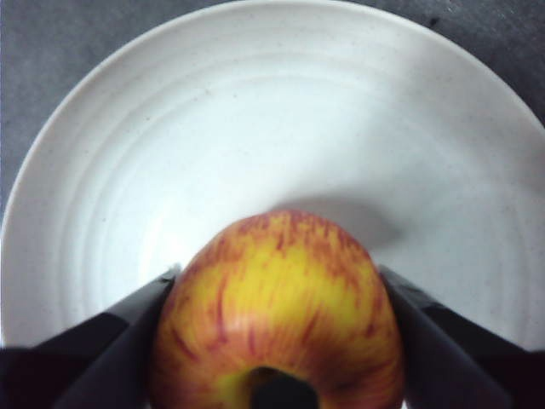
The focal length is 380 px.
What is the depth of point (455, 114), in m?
0.13
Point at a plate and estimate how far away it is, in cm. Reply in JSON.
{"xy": [337, 111], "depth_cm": 13.5}
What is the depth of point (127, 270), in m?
0.15
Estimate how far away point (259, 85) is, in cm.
13.6
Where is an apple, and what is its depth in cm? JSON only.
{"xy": [284, 296], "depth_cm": 7.9}
